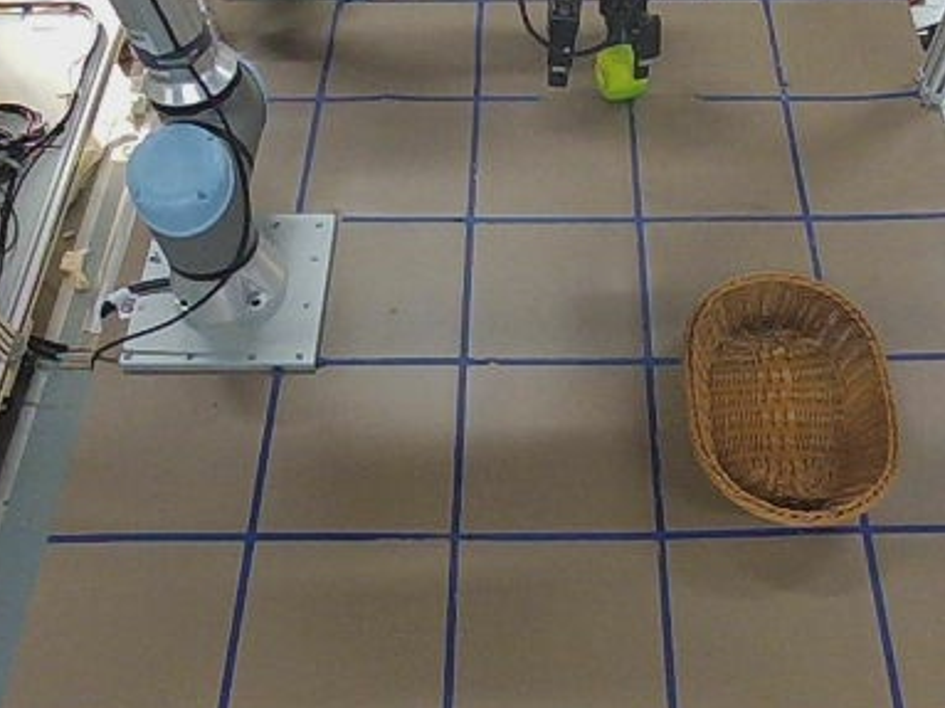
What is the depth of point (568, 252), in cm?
127.2
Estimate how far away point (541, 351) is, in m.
1.189
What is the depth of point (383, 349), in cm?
119.4
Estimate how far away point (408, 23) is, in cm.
151.8
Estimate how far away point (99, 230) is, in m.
2.312
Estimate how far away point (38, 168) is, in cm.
225.5
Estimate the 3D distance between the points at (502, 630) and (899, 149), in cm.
92.6
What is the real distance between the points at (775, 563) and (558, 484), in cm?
26.8
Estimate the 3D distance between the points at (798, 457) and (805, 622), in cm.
19.7
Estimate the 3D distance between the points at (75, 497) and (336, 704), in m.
0.415
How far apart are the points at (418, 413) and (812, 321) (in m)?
0.517
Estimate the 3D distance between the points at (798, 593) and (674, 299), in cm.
42.3
